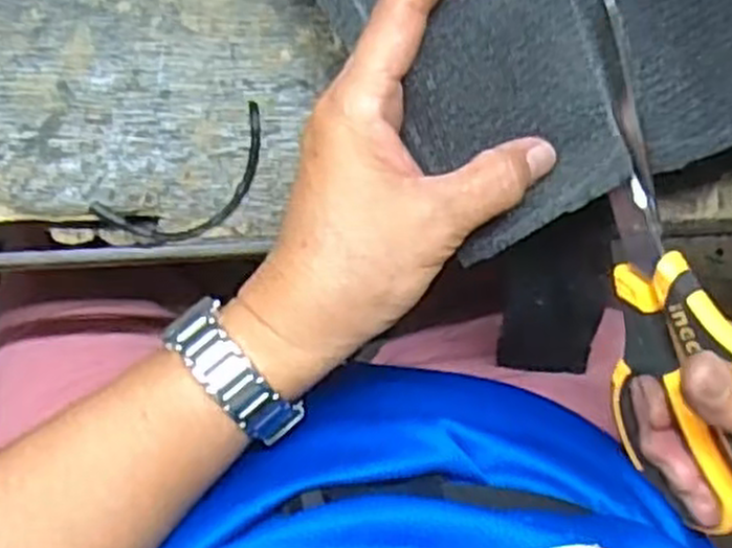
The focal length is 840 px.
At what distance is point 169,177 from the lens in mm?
357

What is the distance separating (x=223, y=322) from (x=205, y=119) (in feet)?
0.38

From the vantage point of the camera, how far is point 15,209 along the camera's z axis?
1.152 feet

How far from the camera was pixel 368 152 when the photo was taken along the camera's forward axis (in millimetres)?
276

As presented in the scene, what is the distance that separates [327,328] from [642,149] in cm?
13.4

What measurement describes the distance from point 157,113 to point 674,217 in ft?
0.76

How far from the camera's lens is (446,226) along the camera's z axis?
0.28 m

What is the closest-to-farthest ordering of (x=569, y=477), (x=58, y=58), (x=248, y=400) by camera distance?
(x=248, y=400) → (x=569, y=477) → (x=58, y=58)

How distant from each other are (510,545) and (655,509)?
11.8cm

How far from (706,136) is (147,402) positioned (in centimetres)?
22.3

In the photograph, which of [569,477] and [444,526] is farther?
[569,477]

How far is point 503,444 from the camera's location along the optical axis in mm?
303

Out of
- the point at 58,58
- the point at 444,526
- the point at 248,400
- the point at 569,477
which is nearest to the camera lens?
the point at 444,526

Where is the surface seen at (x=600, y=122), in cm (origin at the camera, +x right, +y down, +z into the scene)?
(8.6, -5.5, 30.5)

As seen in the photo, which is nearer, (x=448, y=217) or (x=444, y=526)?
(x=444, y=526)

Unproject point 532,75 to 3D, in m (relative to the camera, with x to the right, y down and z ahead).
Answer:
(0.061, -0.073, 0.306)

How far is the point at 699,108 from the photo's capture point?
1.028 feet

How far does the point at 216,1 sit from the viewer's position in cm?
36.1

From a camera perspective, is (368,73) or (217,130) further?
(217,130)

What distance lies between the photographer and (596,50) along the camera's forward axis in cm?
30.4

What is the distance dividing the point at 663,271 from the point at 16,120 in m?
0.27

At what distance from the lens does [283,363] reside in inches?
10.95

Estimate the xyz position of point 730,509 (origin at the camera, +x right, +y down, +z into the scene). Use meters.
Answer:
(0.138, 0.089, 0.317)
